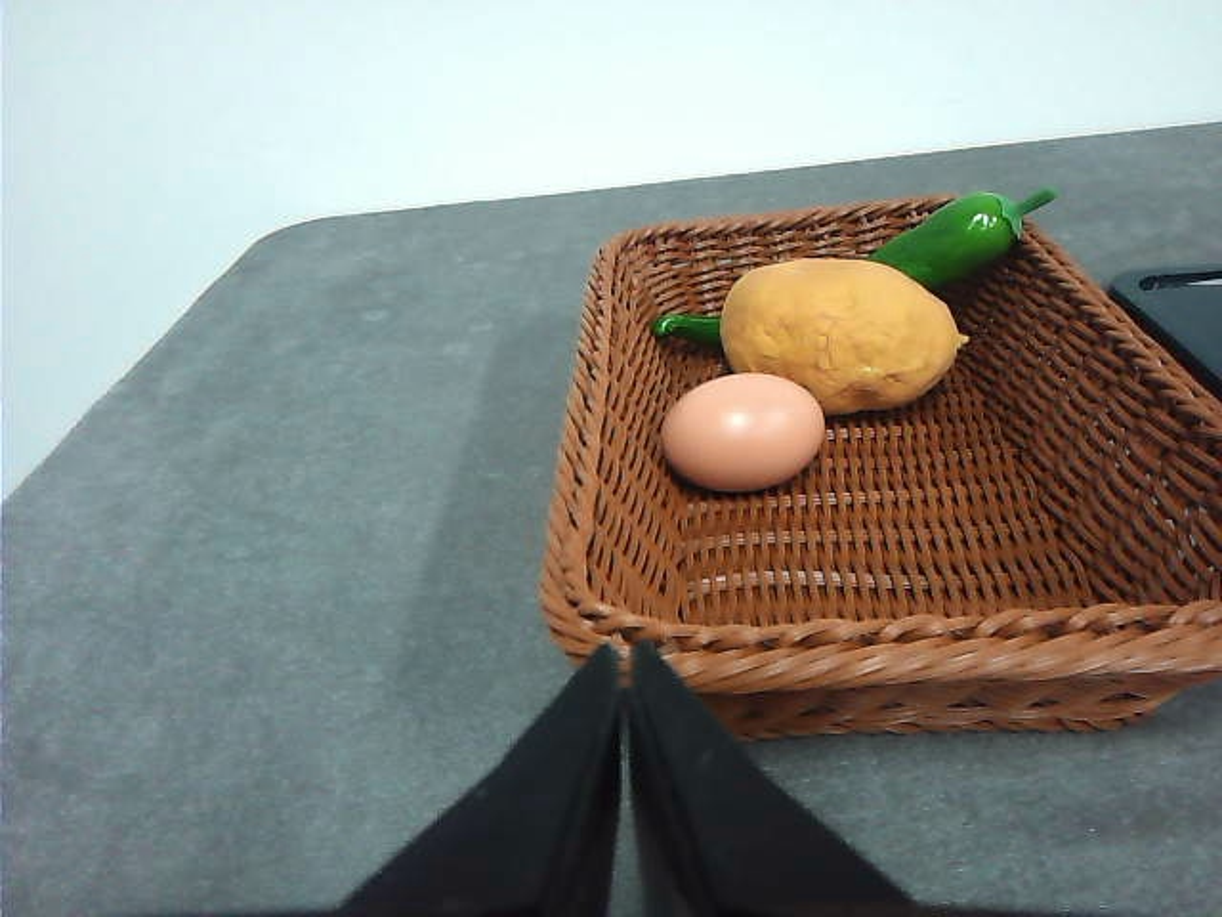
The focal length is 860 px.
As the camera sees it, on which side, left or right, is the pink egg at x=745, y=430 free to be touched without a sideways swipe also catching the green pepper at x=974, y=230? left
Reading the image line by line, starting at the top like a page of text, which of the pink egg at x=745, y=430 or the green pepper at x=974, y=230 comes earlier? the green pepper
Scanning the image like a line of Arabic text, which would you come to first, the pink egg at x=745, y=430 or the green pepper at x=974, y=230? the green pepper
